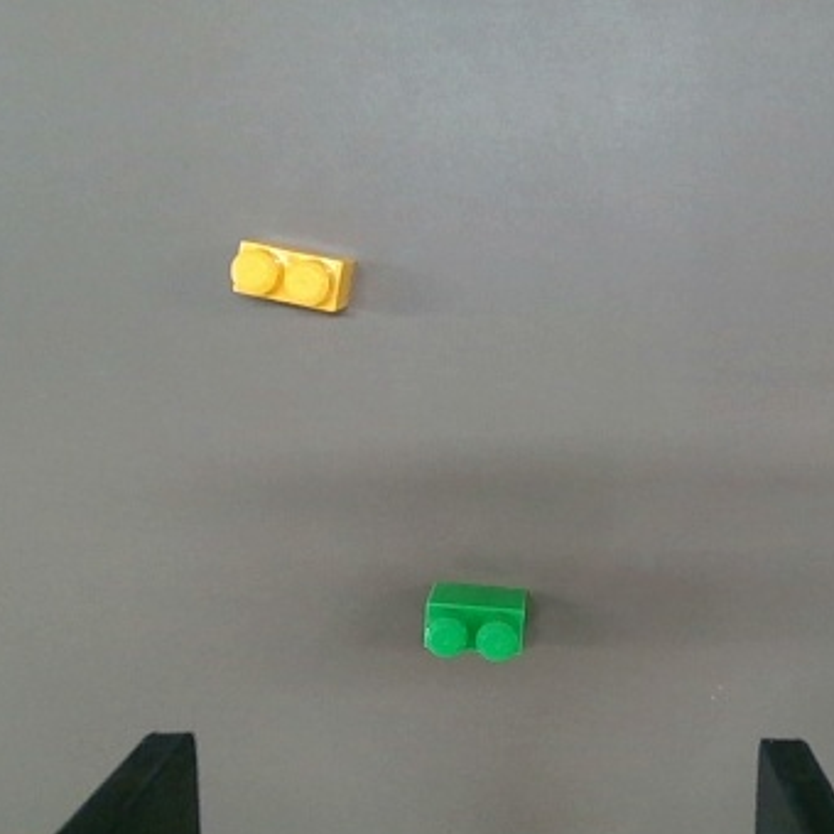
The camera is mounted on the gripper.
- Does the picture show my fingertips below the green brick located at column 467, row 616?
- yes
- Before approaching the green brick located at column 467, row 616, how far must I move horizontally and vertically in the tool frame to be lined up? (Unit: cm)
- 3.8 centimeters left / 11.1 centimeters down
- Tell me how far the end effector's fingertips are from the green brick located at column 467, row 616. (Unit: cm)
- 44.0 centimeters
